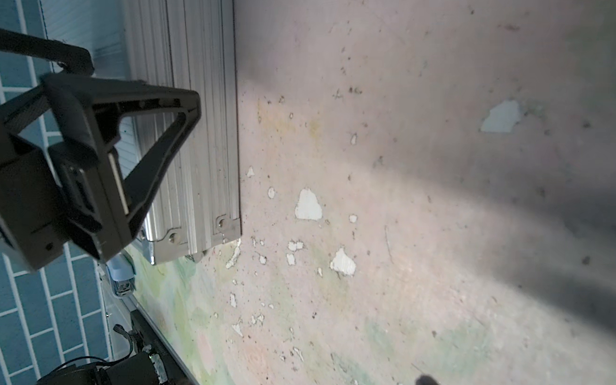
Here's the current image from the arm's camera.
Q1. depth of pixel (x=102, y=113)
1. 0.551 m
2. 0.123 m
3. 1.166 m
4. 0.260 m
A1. 2

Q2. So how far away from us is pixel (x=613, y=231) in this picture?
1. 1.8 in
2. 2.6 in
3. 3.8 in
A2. 3

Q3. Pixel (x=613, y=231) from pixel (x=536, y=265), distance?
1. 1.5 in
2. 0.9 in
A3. 2

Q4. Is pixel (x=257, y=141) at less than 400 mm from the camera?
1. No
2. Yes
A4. 2

